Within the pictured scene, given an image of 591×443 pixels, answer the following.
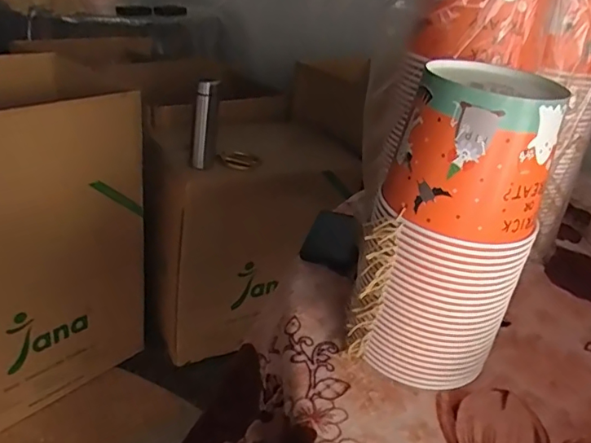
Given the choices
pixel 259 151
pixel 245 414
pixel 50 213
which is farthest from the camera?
pixel 259 151

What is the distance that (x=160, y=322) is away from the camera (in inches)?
61.77

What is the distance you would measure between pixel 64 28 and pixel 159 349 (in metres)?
1.31

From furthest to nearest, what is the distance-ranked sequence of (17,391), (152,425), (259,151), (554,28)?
(259,151) > (152,425) > (17,391) > (554,28)

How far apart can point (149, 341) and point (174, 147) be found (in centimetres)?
61.3

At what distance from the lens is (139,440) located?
139.8 centimetres

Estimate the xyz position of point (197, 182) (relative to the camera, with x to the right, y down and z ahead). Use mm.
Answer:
(-259, -103, 1379)

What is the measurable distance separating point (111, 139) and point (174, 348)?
70.1cm

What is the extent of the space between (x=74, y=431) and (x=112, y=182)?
66.5 cm

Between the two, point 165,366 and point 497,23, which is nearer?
point 497,23

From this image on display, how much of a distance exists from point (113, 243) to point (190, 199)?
0.23 m

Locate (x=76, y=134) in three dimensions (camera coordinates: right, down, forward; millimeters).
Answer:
(-447, -177, 1061)

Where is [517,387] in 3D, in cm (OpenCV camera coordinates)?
(24.6, 18.4, 57.6)

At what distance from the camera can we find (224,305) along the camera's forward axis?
156.0cm

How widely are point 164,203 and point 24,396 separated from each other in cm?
57.9

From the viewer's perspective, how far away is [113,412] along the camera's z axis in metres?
1.40

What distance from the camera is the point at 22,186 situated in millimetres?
1048

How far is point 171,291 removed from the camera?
5.040ft

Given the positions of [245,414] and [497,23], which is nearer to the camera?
[497,23]

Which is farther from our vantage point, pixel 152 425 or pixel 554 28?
pixel 152 425

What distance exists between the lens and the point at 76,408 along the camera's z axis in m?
1.36

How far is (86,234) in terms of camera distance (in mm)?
1236

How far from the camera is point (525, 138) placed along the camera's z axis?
443 millimetres
